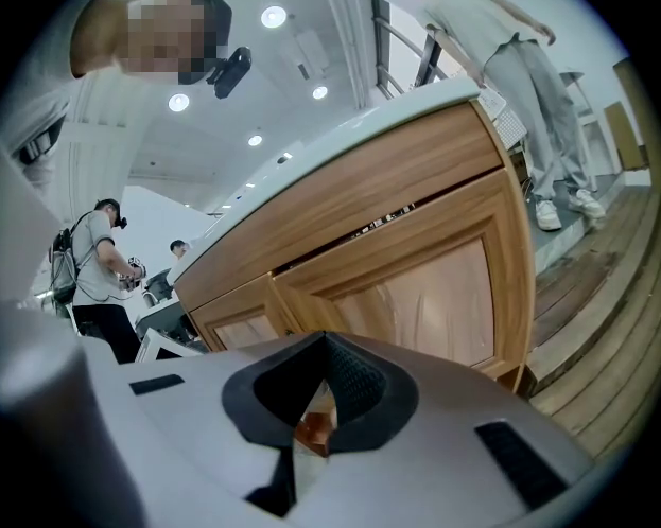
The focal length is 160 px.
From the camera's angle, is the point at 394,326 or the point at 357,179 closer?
the point at 357,179

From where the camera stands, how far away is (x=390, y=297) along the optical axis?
160 mm

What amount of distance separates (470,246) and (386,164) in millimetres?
111

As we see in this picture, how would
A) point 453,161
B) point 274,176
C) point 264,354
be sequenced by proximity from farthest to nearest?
point 274,176 → point 453,161 → point 264,354

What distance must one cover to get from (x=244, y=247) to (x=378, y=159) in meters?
0.18

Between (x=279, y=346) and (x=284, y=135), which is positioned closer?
(x=279, y=346)

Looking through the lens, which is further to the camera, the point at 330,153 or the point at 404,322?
the point at 404,322

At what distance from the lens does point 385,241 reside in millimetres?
140

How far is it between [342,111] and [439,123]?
719.0 cm

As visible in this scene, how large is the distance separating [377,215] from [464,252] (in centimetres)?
9.4

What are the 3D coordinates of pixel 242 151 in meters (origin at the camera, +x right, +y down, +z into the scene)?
(-3.292, -4.180, 4.700)

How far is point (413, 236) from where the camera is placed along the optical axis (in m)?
0.13

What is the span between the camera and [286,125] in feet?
14.91

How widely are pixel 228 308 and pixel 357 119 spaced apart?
0.30 m

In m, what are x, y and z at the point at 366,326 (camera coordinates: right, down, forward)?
(0.041, 0.072, 0.177)

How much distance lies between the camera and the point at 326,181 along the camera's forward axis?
140 mm

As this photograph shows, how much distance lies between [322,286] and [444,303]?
0.13 metres

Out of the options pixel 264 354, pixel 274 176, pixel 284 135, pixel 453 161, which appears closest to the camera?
pixel 264 354

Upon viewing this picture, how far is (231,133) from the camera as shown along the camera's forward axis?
151.87 inches

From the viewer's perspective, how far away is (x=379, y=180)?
0.421ft

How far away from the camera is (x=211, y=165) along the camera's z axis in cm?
458.0

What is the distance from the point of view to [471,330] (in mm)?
147

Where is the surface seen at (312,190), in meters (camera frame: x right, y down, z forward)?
(-0.018, -0.071, 0.145)
